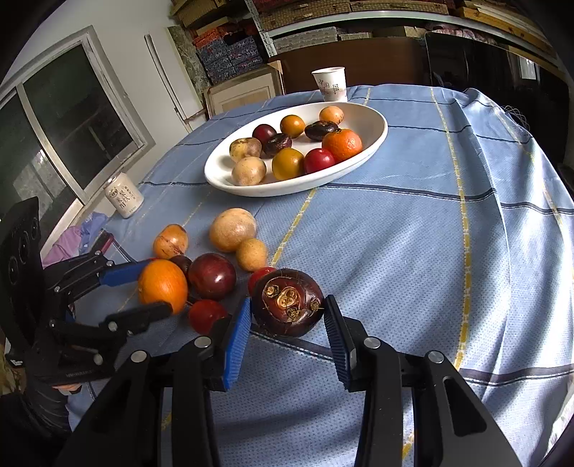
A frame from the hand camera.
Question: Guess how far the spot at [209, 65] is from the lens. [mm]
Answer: 1201

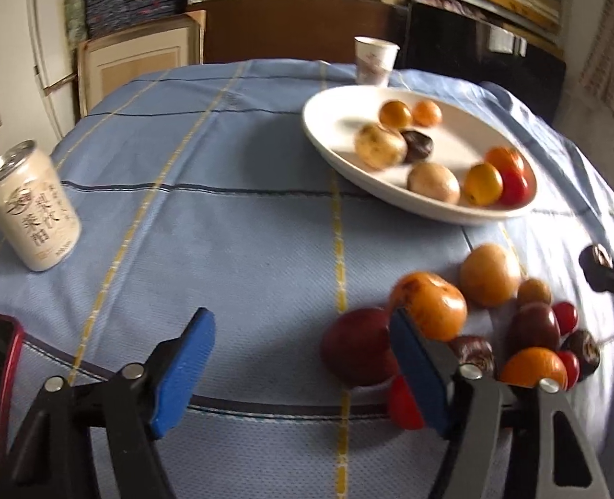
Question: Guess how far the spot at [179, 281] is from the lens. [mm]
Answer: 177

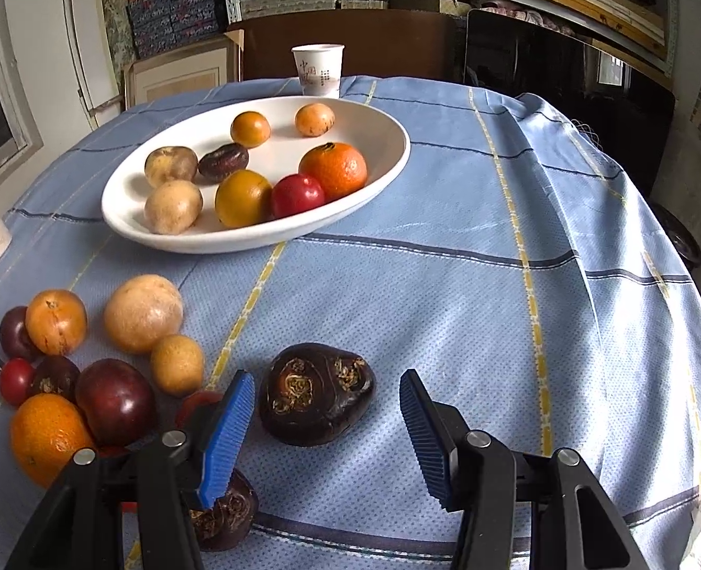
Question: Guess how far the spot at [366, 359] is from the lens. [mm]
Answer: 151

